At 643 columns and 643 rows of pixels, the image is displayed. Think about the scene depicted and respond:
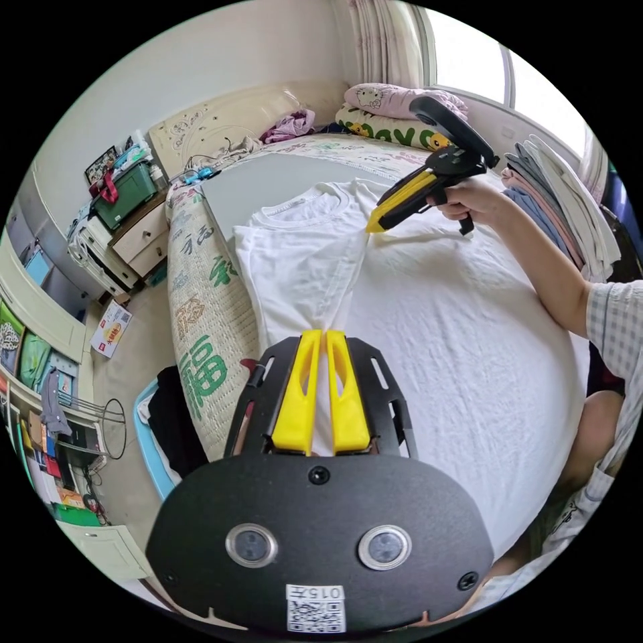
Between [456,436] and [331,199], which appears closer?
[456,436]

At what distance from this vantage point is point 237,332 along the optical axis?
10.56 inches

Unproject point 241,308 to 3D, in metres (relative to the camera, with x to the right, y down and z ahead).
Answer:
(-0.137, -0.031, 0.291)

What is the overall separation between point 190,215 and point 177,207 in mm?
305

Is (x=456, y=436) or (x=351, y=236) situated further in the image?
(x=351, y=236)

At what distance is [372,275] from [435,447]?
0.23 metres

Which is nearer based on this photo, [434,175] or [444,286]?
[434,175]

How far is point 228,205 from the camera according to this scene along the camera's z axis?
0.48 metres

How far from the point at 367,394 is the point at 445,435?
0.515 feet

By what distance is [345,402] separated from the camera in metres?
0.07

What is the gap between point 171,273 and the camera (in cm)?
42.0

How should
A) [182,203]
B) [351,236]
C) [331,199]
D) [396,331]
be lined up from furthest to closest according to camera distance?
[182,203]
[331,199]
[351,236]
[396,331]

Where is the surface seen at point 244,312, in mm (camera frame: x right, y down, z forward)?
(-130, -24, 285)

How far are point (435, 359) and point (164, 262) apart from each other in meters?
1.82

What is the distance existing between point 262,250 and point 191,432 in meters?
0.48

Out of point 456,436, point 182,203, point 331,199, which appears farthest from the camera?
point 182,203

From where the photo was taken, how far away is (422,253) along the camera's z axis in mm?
273

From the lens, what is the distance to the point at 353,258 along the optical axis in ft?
0.93

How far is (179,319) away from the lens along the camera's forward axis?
31.9 centimetres

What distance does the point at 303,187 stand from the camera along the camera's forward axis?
46.2 centimetres

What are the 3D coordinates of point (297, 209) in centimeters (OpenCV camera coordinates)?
(-6.2, -26.9, 38.0)

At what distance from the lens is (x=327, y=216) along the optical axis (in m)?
0.35

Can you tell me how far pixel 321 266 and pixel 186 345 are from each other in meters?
0.27
